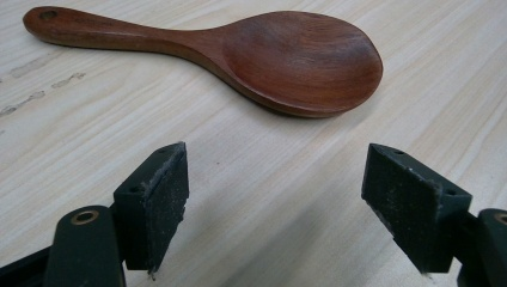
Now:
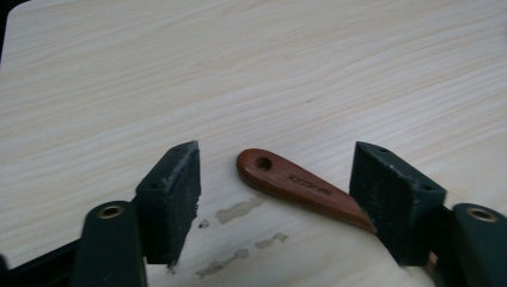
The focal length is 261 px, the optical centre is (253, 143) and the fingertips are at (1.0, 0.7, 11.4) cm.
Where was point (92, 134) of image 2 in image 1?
out of view
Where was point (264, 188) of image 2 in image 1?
[64, 41]
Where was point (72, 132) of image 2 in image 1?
out of view
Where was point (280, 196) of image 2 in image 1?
[80, 45]
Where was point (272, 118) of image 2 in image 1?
out of view
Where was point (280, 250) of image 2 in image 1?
[76, 85]
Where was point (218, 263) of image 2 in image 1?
[12, 107]
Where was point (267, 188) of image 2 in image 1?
[66, 40]
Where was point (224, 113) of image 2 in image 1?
out of view
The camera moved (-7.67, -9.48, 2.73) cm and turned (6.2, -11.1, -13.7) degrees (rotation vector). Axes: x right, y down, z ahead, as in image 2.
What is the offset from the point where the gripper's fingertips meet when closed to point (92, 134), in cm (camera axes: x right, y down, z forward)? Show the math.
Match in image 1: out of view, so can't triangulate
Depth ≈ 18.6 cm
Right of the camera = (x - centre x) × depth / focal length = (92 - 253) × 18.6 / 261 = -11.5 cm
Down from the camera = (y - centre y) × depth / focal length = (134 - 143) × 18.6 / 261 = -0.6 cm
From the fingertips = (right, down, depth) - fingertips = (-11.5, -0.6, 18.6) - (1.0, 0.7, 11.4) = (-12.5, -1.3, 7.2) cm
Is that point where the fingertips would close? no
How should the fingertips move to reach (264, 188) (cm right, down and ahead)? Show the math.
Match in image 1: (64, 41)
Lens distortion: small
Corrected for the turn = (64, 41) rotated by (-6.2, 11.1, 13.7) degrees = (159, 50)
Parallax in y = 50 - 188 = -138 px
Pixels from centre = 50 - 143 = -93 px
Depth = (focal length × move down - pixels from centre × move ahead) / parallax = (261 × (-9.48) - (-93) × 2.73) / (-138) = (-2474.28 - (-253.89)) / (-138) = -2220.39 / (-138) = 16.1 cm
Right of the camera = (x - centre x) × depth / focal length = (264 - 253) × 16.1 / 261 = 0.7 cm
Down from the camera = (y - centre y) × depth / focal length = (188 - 143) × 16.1 / 261 = 2.8 cm
From the fingertips = (right, down, depth) - fingertips = (0.7, 2.8, 16.1) - (1.0, 0.7, 11.4) = (-0.3, 2.1, 4.7) cm
Is that point where the fingertips would close? no
